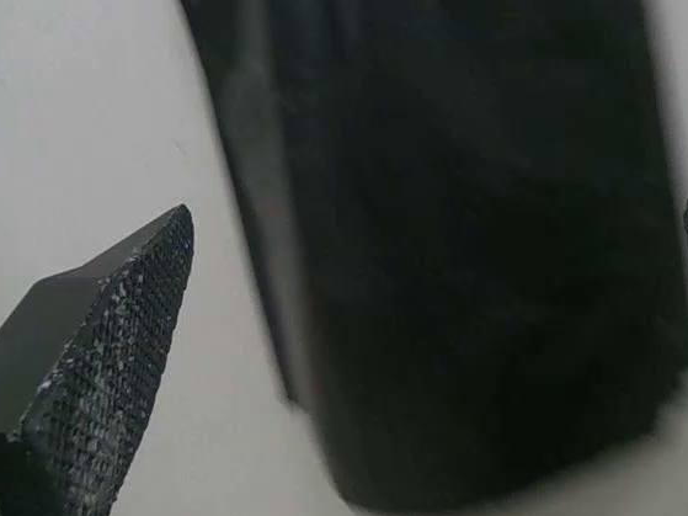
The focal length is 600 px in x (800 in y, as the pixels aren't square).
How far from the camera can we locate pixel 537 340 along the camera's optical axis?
0.35 m

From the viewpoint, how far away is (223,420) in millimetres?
523

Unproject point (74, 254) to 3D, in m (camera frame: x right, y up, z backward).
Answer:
(-0.234, 0.003, -0.539)

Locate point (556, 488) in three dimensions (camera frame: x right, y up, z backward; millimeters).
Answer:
(144, -116, -396)

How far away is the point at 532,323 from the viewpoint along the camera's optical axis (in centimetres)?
35.1

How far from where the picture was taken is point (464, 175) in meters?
0.34

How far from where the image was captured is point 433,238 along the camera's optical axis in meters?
0.35

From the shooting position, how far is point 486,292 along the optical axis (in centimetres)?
35.3

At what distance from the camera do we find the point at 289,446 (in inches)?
19.49

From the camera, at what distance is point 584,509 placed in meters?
0.39

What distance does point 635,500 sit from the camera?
1.222 ft
